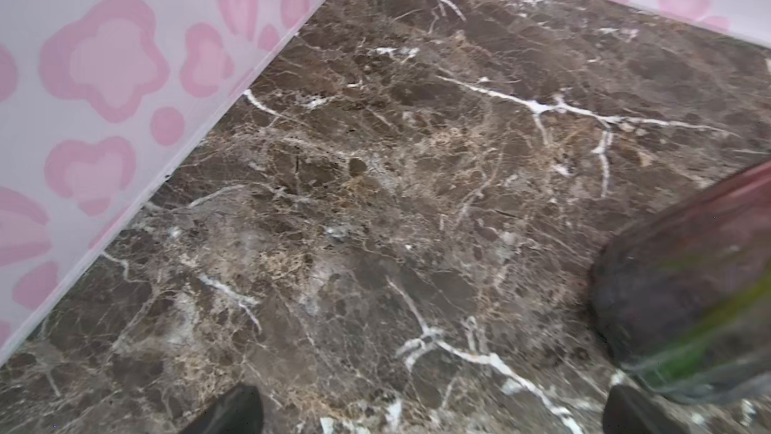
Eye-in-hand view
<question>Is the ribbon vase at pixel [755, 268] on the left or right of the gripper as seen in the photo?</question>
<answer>Right</answer>
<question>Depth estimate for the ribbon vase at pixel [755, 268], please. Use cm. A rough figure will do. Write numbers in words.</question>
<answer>Fourteen centimetres</answer>
